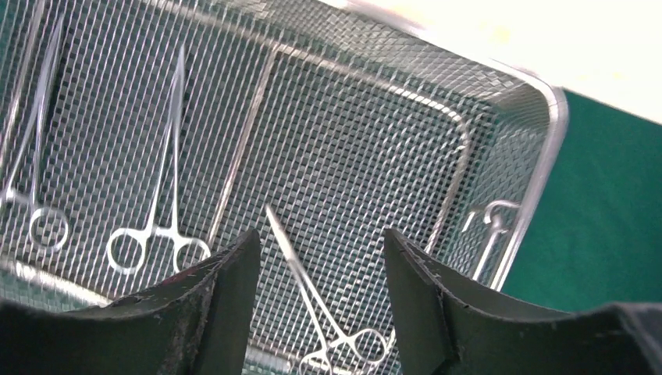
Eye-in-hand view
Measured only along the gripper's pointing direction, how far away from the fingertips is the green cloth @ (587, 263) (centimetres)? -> about 3.9 centimetres
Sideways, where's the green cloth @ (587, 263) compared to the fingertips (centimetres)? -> 19.8 centimetres to the right
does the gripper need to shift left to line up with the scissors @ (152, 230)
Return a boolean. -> true
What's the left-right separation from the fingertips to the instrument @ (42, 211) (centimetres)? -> 20.0 centimetres to the left
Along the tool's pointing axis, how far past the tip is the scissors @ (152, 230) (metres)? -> about 0.051 metres
